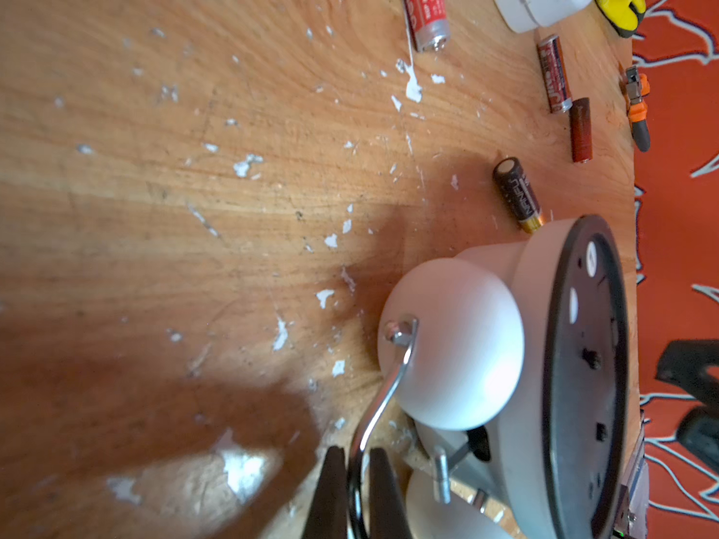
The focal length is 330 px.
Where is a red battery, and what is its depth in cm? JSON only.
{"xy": [436, 21], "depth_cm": 12.6}
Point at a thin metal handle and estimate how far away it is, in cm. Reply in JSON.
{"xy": [401, 331], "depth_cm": 9.6}
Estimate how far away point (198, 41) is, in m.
0.08
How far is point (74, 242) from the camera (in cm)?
6.3
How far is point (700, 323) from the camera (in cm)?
50.7
